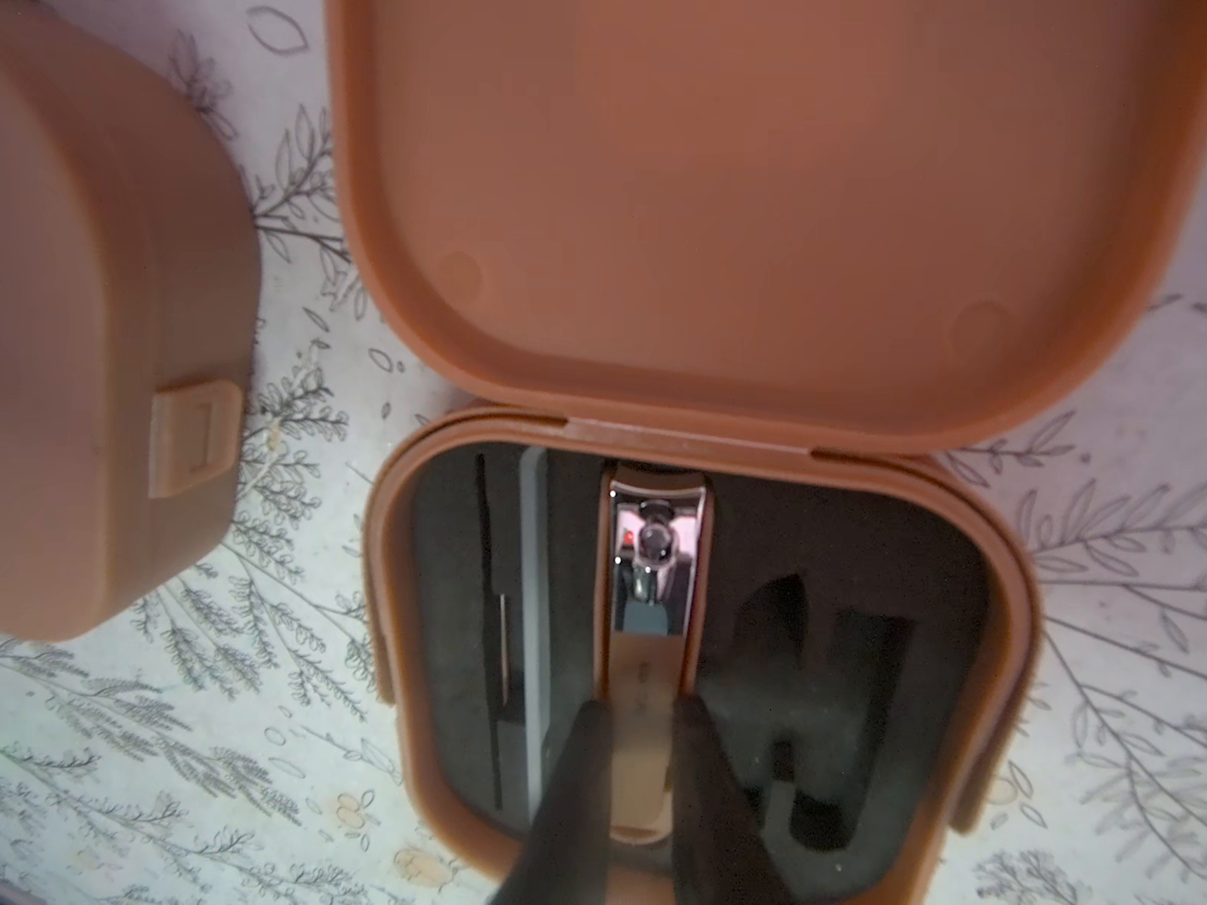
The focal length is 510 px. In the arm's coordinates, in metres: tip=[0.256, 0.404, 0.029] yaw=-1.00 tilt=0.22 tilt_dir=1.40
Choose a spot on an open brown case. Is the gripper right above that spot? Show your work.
Open brown case: at (1012, 596)
Where the gripper would land: (643, 728)
Error right in the picture ≈ 0.053 m
Error up in the picture ≈ 0.037 m
Picture right, in the arm's axes = (cos(yaw), sin(yaw)) = (cos(-1.00), sin(-1.00)) = (0.540, -0.841)
Picture up, in the arm's axes = (-sin(yaw), cos(yaw)) = (0.841, 0.540)
Move = error right · picture right + error up · picture up = 0.053 · (0.540, -0.841) + 0.037 · (0.841, 0.540) = (0.060, -0.025) m
Target = tip + move = (0.256, 0.404) + (0.060, -0.025) = (0.316, 0.379) m
Distance to move = √(0.060² + (-0.025)²) = 0.065 m
Lined up (within 0.02 m)? 0.065 ≥ 0.02, so no
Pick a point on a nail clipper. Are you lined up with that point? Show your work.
Nail clipper: at (652, 596)
Where the gripper would land: (643, 728)
Error right in the picture ≈ 0.001 m
Error up in the picture ≈ 0.028 m
Picture right, in the arm's axes = (cos(yaw), sin(yaw)) = (cos(-1.00), sin(-1.00)) = (0.540, -0.841)
Picture up, in the arm's axes = (-sin(yaw), cos(yaw)) = (0.841, 0.540)
Move = error right · picture right + error up · picture up = 0.001 · (0.540, -0.841) + 0.028 · (0.841, 0.540) = (0.024, 0.014) m
Target = tip + move = (0.256, 0.404) + (0.024, 0.014) = (0.280, 0.418) m
Distance to move = √(0.024² + 0.014²) = 0.028 m
Lined up (within 0.02 m)? 0.028 ≥ 0.02, so no
